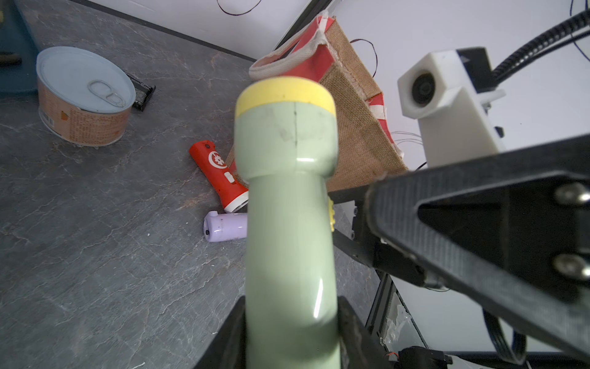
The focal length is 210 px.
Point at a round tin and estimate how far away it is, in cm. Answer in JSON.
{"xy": [83, 95], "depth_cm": 20.8}
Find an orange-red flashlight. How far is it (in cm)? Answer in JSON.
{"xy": [220, 175], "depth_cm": 31.9}
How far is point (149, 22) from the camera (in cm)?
40.5
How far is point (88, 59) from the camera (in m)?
0.22
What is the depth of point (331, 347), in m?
0.07
